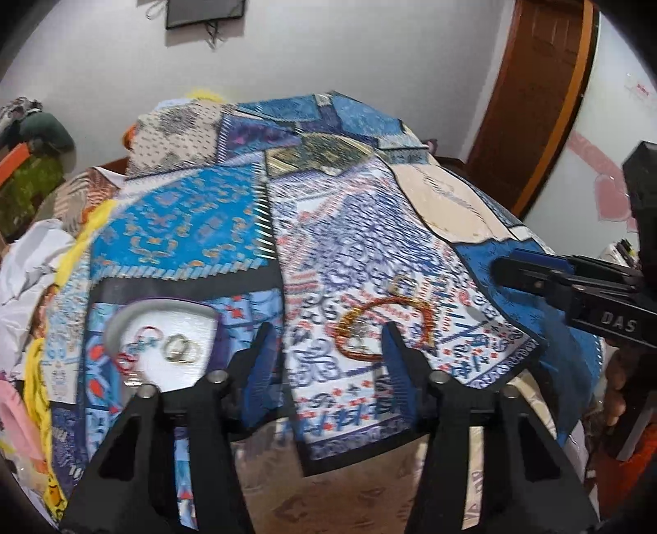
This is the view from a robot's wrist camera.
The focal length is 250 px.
farther item, the round purple tin @ (x=164, y=333) vs point (x=161, y=376) = the round purple tin @ (x=164, y=333)
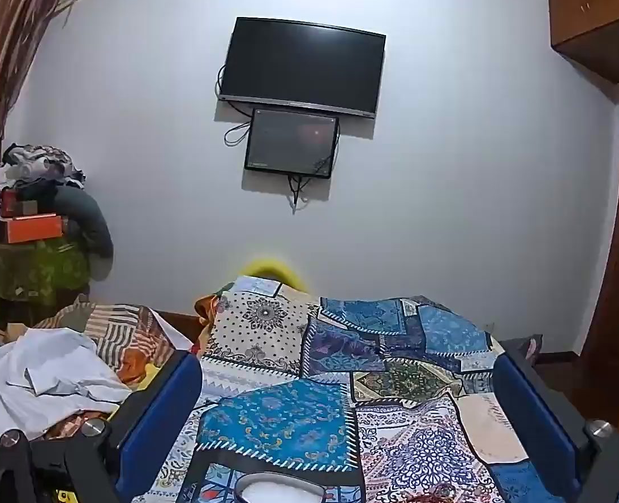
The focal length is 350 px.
farther item, point (x=394, y=304) vs point (x=154, y=3) = point (x=154, y=3)
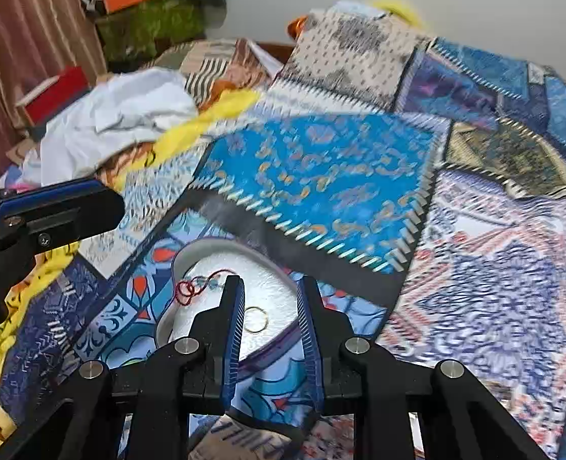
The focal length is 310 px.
farther item, point (x=168, y=7) vs the purple-rimmed jewelry box @ (x=218, y=246) = point (x=168, y=7)
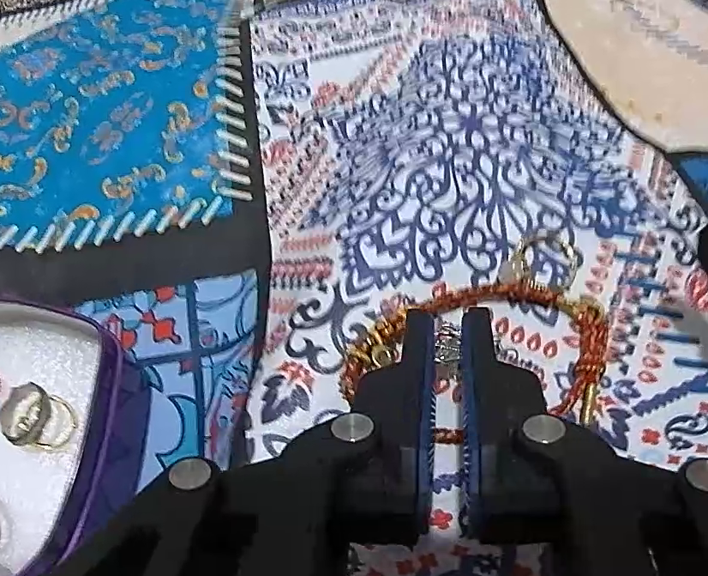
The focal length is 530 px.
farther item, the bed @ (x=416, y=155) vs point (x=578, y=456) = the bed @ (x=416, y=155)
